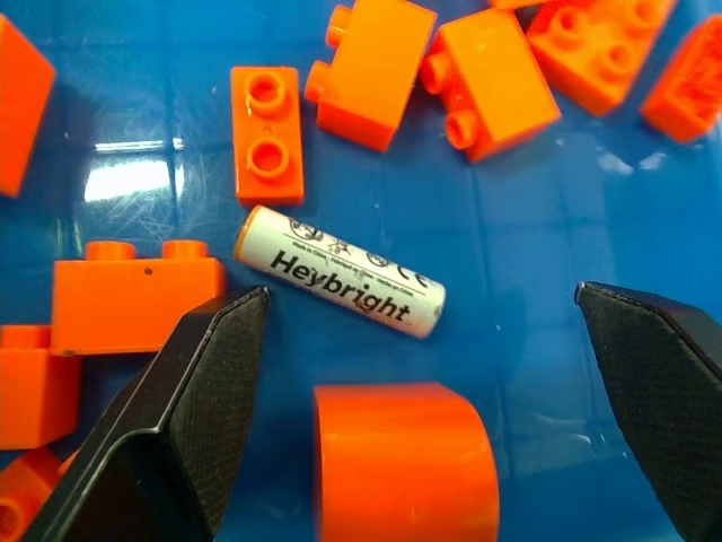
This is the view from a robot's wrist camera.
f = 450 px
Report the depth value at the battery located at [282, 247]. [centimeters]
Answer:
Roughly 10.0 cm.
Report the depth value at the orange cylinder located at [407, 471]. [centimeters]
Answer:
Roughly 7.7 cm.
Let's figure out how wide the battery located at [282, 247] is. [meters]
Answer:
Roughly 0.014 m.
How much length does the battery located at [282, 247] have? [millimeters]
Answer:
Roughly 50 mm.
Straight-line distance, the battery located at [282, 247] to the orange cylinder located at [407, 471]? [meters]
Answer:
Roughly 0.053 m.
